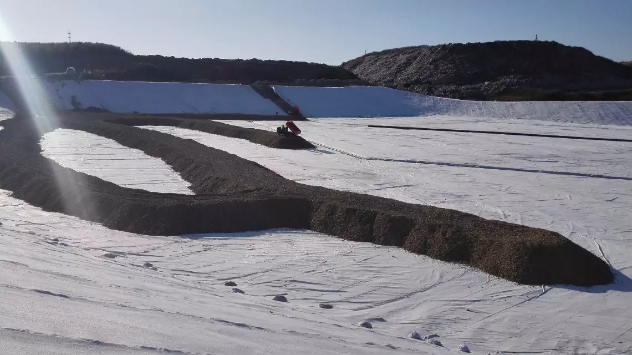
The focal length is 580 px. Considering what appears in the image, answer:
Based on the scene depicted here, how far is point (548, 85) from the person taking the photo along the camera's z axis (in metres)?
56.4

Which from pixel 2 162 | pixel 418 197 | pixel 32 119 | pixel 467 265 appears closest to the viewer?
pixel 467 265

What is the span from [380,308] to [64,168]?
14.0 m

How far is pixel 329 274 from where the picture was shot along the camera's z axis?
1057cm

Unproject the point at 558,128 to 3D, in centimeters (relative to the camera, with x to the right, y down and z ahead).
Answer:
(1435, -287, 3425)

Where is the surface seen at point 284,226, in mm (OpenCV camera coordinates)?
(-777, 1195, 14102)

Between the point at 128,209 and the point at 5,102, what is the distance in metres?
32.7

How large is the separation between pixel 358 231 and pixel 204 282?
13.6ft

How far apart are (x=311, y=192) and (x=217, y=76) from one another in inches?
1982

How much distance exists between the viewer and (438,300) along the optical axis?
941 cm

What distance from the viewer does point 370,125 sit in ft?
121

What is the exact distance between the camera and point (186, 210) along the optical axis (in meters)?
13.9

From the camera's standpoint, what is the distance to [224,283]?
33.0 feet

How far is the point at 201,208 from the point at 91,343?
9.33 m

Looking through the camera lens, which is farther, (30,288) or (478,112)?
(478,112)

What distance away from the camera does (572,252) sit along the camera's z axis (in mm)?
10492

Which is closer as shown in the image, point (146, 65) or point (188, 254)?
point (188, 254)

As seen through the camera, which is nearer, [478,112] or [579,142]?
[579,142]

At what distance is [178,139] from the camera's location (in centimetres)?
2767

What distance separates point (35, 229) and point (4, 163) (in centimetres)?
906

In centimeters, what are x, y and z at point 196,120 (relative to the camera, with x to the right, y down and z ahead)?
(-780, -375, 3778)

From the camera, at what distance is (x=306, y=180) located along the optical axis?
18344 millimetres

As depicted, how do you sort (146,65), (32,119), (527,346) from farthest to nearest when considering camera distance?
(146,65), (32,119), (527,346)
